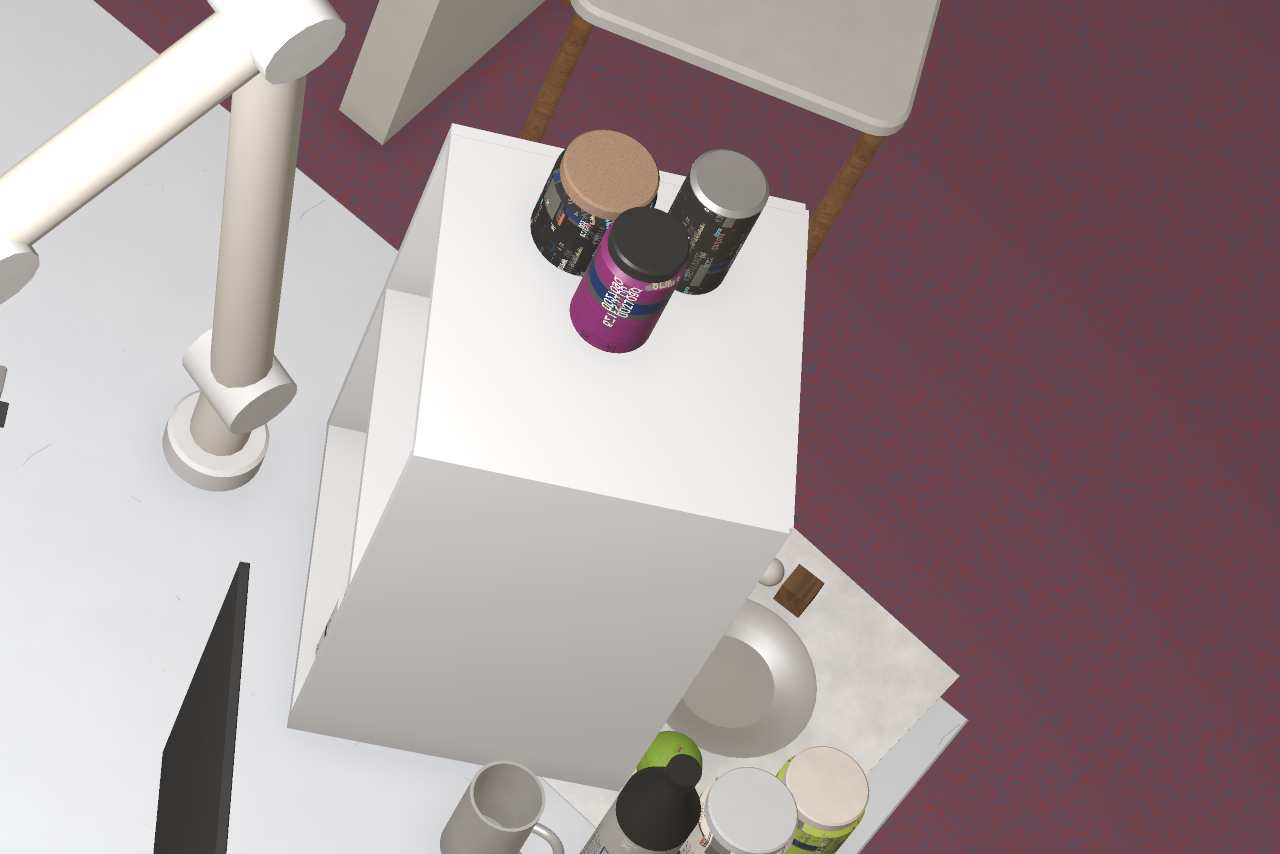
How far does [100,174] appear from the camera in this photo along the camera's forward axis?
8.798 ft

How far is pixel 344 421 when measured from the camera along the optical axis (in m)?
3.35

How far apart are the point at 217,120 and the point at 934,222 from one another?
5.318 feet

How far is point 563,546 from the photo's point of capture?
2901 millimetres

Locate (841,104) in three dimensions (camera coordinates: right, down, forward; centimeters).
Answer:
(24.3, -38.9, 436.7)

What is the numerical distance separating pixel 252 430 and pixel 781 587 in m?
0.52

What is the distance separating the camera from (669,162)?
4.84 metres

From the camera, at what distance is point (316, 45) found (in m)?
2.66

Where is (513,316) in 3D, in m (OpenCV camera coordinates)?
(-0.101, -0.088, 2.892)

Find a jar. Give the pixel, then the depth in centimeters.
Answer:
(824, 798), 320.2 centimeters

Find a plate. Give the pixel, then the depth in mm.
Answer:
(750, 689), 3349 mm

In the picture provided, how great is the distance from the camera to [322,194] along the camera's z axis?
350.2cm

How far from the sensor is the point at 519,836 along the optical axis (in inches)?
122.14

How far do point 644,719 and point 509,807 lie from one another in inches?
5.83

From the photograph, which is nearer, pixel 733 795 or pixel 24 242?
pixel 24 242

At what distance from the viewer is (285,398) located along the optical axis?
3.22 meters

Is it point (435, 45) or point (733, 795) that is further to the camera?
point (435, 45)

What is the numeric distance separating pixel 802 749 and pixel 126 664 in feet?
2.06

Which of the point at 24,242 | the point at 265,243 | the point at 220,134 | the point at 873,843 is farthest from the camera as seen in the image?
the point at 873,843
